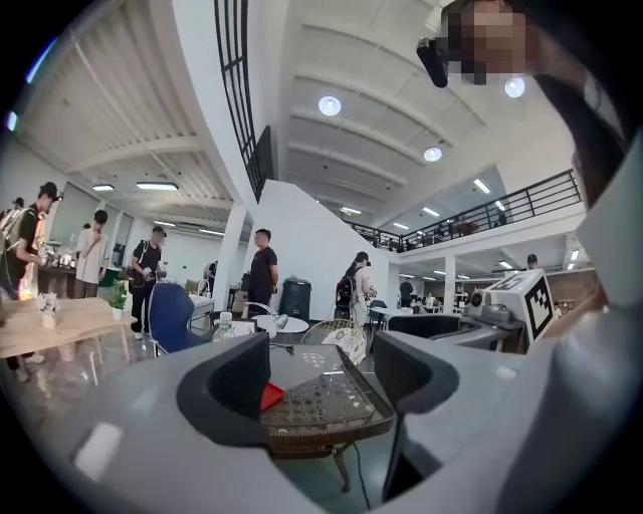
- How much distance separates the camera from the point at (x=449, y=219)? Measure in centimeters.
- About 421.4cm.
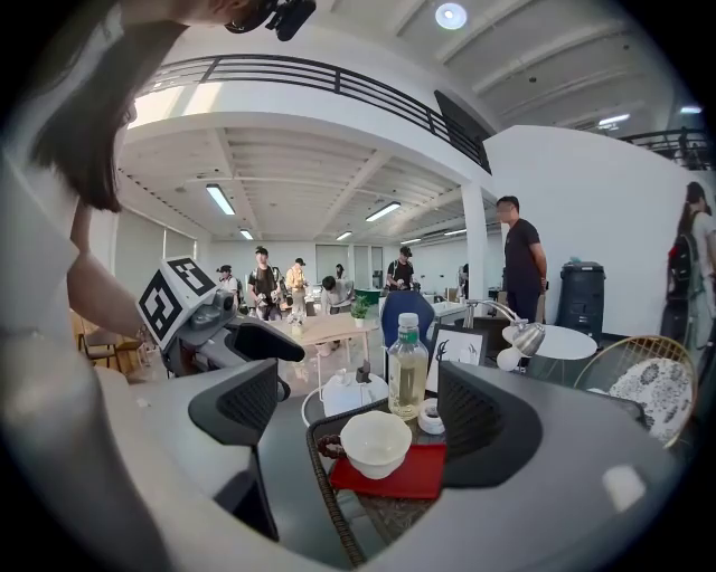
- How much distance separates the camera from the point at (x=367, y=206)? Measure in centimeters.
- About 380.5cm.
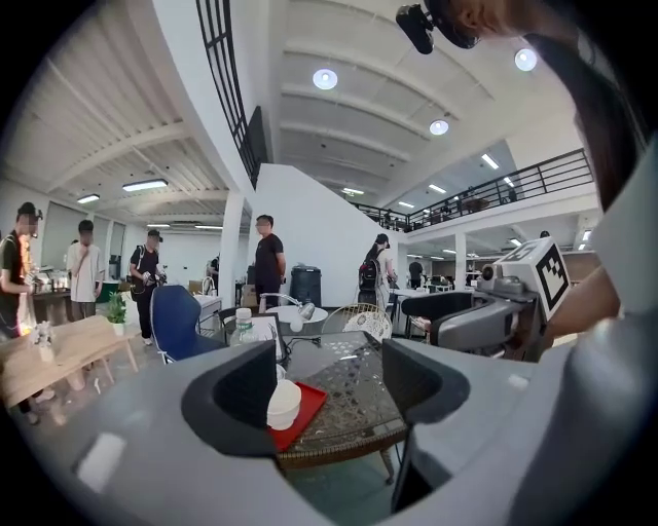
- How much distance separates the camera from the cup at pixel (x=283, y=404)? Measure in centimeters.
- About 24.4cm.
